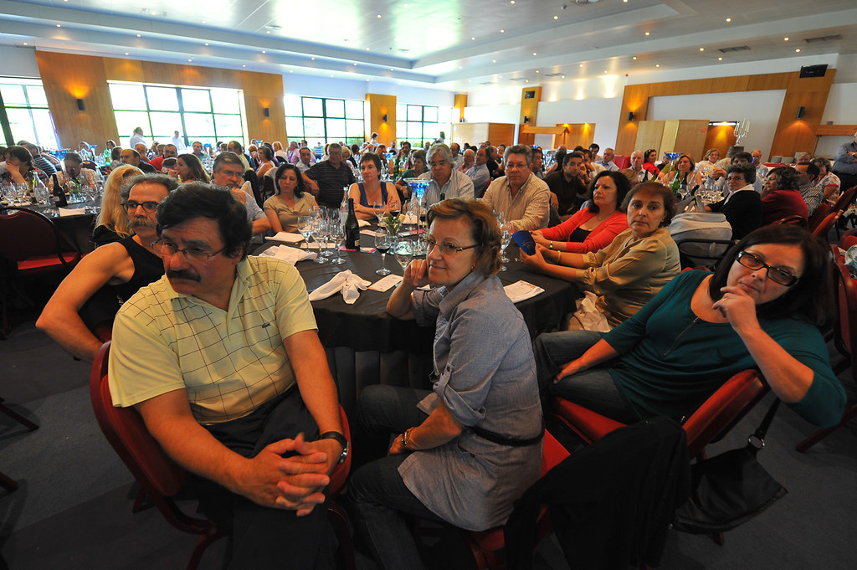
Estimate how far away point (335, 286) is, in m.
2.00
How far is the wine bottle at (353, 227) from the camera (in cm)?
285.7
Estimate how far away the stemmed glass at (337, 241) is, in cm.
260.4
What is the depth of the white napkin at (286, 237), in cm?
305.5
